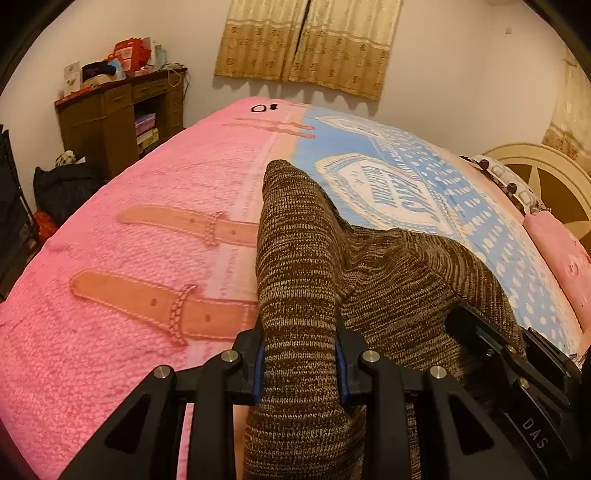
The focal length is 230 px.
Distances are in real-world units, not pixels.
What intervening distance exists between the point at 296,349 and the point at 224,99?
231.8 centimetres

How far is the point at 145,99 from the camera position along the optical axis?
1129mm

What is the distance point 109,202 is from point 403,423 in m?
0.407

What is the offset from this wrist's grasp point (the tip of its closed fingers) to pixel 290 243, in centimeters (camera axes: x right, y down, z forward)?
(-0.4, -4.1, 0.2)

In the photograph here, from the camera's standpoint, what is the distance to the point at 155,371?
63 millimetres

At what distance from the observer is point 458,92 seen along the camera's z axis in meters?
1.350

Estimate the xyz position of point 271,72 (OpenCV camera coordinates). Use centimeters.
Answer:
(-21.9, -155.2, 147.6)

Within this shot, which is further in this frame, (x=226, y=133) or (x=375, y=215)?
(x=226, y=133)

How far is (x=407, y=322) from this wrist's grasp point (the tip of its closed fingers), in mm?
76

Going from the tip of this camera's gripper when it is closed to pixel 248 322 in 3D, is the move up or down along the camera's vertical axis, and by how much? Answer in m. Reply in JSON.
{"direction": "down", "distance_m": 0.026}

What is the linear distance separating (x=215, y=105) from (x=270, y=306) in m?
2.329

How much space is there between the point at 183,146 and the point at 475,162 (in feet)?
5.261

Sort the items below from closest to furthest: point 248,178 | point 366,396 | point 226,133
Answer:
point 366,396 < point 248,178 < point 226,133

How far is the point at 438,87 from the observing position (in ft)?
4.551

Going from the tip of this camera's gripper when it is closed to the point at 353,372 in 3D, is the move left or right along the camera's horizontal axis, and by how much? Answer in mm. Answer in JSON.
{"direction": "right", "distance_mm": 21}

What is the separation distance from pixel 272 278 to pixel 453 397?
0.101 m

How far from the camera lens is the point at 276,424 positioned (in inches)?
2.68

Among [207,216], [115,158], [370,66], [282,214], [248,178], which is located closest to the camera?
[282,214]

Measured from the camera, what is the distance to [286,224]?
142mm

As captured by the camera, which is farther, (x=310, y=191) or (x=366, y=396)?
(x=310, y=191)

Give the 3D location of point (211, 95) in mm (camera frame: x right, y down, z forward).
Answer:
(-814, -1517, 1664)

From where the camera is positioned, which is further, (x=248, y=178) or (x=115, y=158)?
(x=115, y=158)

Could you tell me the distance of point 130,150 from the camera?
117.2 cm

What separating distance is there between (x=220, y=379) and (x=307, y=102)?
2.205 meters

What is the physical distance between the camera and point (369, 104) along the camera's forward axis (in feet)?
5.535

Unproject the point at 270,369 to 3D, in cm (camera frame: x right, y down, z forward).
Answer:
(-1.1, 4.7, 8.3)

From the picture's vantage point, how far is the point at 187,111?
69.58 inches
